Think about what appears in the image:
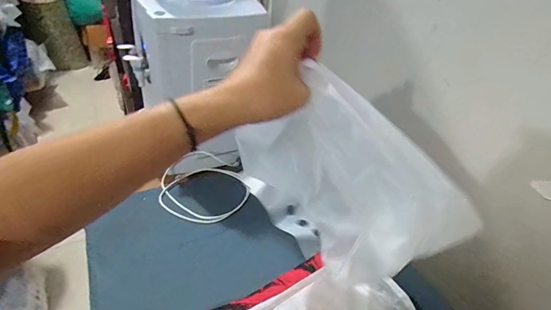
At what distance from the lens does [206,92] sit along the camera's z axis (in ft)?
0.92

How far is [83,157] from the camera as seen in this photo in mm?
255

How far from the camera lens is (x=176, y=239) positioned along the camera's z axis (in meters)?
0.79

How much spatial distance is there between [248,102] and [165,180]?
694 millimetres

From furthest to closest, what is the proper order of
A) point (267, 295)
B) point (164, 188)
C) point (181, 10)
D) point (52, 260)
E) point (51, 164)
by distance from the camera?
point (52, 260), point (164, 188), point (181, 10), point (267, 295), point (51, 164)

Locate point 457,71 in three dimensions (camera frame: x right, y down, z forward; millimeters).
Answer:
(295, -135, 575)

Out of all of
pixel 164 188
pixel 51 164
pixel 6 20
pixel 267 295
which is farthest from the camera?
pixel 6 20

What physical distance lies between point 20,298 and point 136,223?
673 millimetres

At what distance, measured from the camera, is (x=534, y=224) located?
0.50 m

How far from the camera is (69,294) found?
1537mm

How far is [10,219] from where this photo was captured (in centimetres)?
24.9

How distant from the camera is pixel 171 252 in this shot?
772mm

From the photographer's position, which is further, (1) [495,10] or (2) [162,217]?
(2) [162,217]

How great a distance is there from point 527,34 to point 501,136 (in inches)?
5.55

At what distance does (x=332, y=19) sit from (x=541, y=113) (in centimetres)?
50.6

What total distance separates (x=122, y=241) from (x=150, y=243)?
5.7 centimetres

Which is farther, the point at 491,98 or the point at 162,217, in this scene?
the point at 162,217

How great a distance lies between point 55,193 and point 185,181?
27.60 inches

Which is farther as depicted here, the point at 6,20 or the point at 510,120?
the point at 6,20

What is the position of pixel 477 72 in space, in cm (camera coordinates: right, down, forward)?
(30.9, -12.7, 54.3)

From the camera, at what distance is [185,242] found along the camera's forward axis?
2.599ft

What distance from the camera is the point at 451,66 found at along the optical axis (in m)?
0.58

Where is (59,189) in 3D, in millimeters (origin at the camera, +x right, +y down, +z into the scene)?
(-156, 25, 256)
